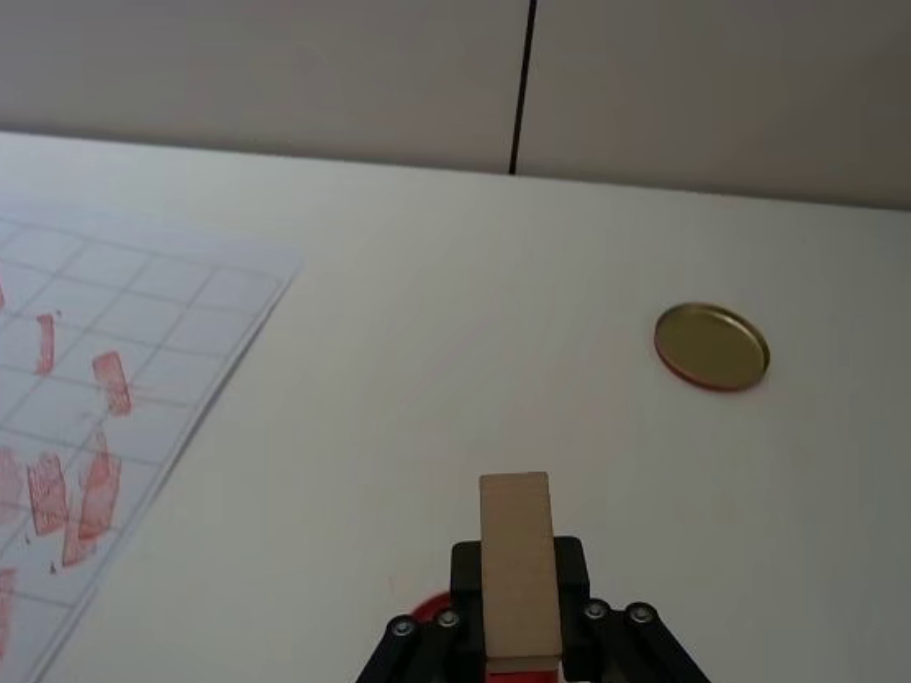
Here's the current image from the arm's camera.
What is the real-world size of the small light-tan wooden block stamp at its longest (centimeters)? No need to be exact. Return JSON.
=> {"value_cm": 5}
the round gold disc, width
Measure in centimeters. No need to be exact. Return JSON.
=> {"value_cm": 6}
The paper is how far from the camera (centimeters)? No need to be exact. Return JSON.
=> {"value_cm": 34}
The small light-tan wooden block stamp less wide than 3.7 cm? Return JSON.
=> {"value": true}
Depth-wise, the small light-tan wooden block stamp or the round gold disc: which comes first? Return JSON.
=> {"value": "small light-tan wooden block stamp"}
